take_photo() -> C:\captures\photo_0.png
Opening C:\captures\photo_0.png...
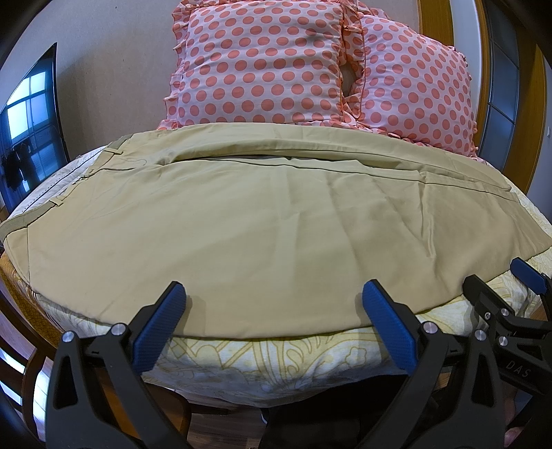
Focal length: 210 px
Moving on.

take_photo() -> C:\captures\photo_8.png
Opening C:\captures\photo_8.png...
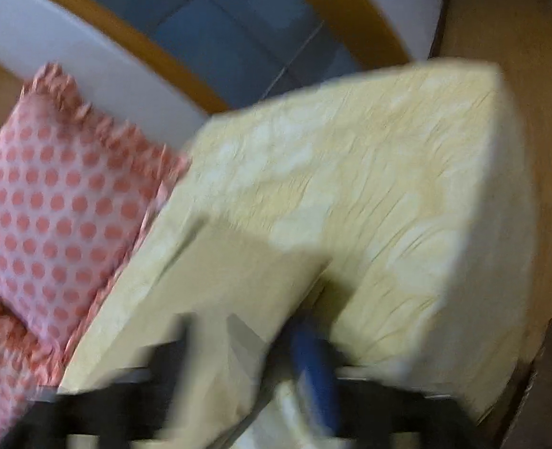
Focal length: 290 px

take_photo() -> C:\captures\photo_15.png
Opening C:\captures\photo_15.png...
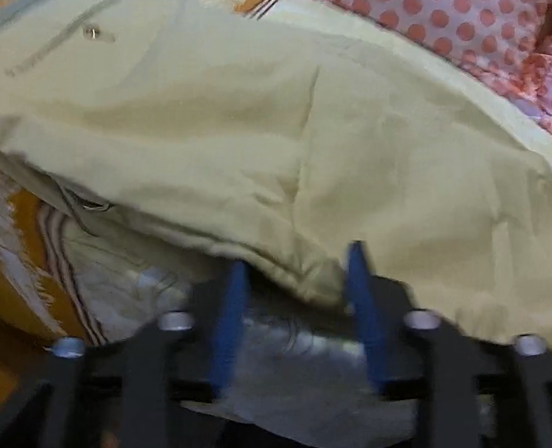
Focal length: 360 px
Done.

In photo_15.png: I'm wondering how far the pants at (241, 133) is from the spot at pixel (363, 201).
~68 millimeters
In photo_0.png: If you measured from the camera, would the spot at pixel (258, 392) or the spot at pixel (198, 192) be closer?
The closer one is the spot at pixel (258, 392).
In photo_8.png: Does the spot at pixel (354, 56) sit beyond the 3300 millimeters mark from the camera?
no
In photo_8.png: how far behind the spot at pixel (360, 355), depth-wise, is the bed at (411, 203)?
25 millimeters farther.
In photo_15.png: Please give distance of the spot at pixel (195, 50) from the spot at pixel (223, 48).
I get 18 millimeters.
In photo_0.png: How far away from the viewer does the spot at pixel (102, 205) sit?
Depth: 183 millimeters.
